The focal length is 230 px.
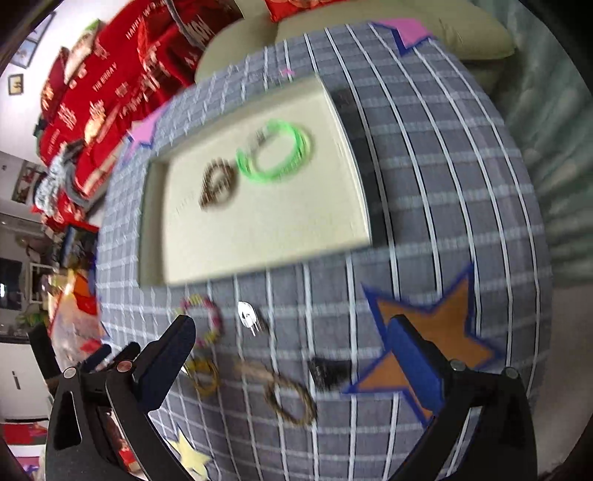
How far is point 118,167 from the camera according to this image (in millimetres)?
438

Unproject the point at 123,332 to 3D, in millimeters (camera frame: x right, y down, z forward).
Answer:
(-317, 151, 328)

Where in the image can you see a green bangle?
[276, 155]

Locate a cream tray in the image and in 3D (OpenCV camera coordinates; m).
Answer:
(260, 229), at (-0.032, -0.024, 0.236)

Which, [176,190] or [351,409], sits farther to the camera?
[176,190]

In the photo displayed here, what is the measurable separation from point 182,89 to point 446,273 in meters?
1.025

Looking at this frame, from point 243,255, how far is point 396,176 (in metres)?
0.175

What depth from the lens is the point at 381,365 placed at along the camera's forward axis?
0.573 feet

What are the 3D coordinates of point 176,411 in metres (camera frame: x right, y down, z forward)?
(-0.177, 0.246, 0.257)

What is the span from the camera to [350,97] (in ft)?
0.729

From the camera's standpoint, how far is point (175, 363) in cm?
8.0

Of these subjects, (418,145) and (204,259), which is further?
(204,259)

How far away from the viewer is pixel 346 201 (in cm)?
20.7

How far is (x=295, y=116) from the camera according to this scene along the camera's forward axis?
24.4 centimetres

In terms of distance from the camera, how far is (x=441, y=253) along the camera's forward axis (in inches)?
6.68

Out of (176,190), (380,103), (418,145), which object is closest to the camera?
(418,145)

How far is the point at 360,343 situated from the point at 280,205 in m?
0.155

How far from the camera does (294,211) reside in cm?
22.4

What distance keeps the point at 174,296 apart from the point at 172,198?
0.477ft
